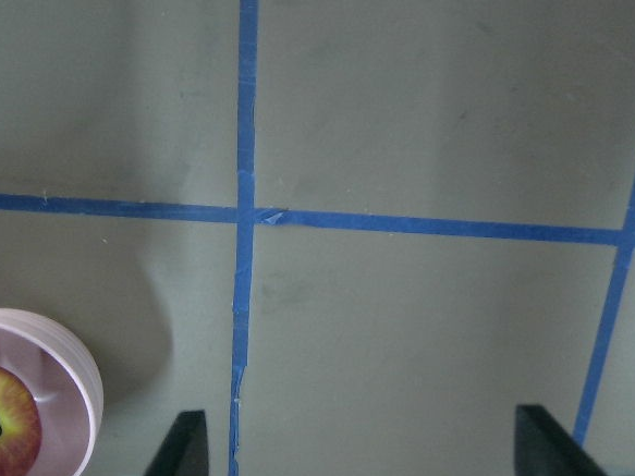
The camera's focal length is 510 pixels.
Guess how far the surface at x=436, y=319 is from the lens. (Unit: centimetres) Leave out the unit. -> 31.9
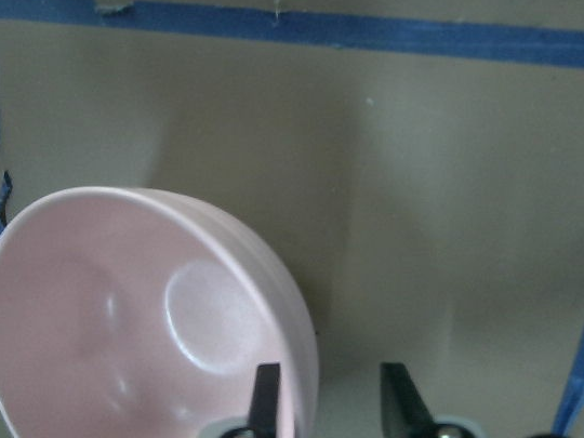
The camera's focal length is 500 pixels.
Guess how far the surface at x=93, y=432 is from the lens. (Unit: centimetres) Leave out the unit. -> 18.6
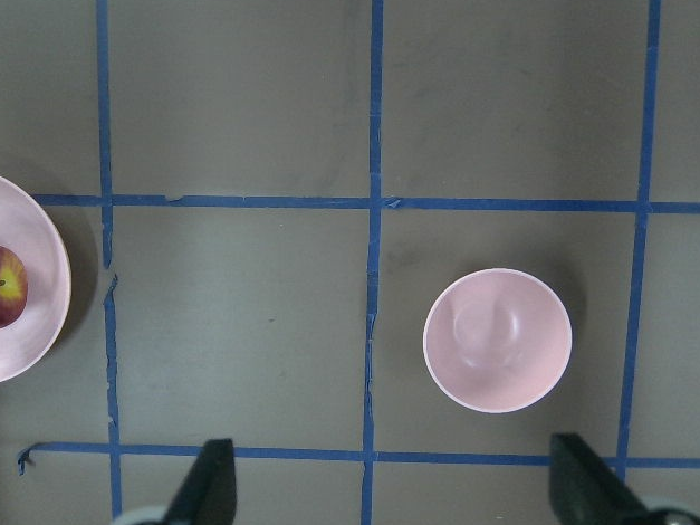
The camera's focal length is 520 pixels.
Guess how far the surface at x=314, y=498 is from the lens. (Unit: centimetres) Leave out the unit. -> 49.1
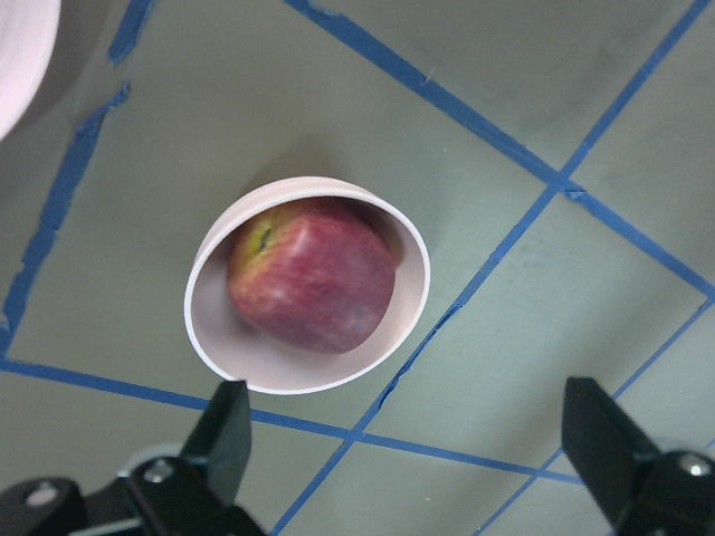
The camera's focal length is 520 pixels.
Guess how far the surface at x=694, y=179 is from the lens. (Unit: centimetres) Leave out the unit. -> 35.9
